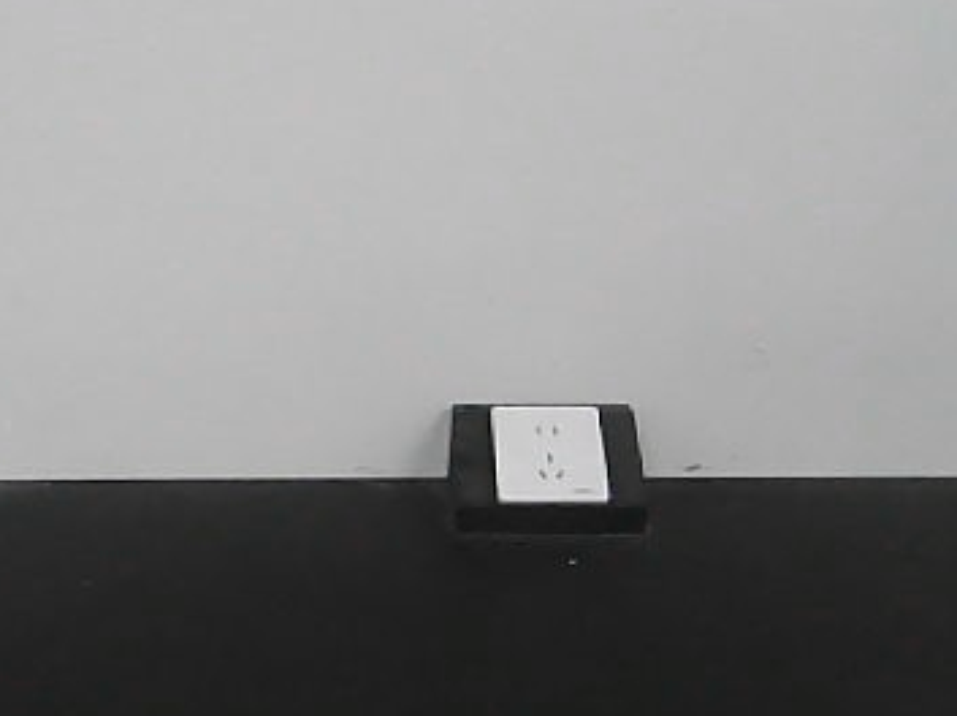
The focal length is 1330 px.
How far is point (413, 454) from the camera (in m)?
1.10
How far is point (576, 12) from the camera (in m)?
0.95
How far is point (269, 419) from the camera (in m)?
1.09
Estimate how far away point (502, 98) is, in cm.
97.5
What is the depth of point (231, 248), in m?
1.02
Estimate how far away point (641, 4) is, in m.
0.95
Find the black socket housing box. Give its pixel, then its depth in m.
(513, 467), 1.028 m
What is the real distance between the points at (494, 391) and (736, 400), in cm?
19.4
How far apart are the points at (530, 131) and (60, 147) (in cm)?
34.7
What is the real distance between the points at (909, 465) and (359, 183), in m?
0.52
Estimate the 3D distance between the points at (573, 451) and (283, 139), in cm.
32.4
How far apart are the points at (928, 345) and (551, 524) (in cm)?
34.6
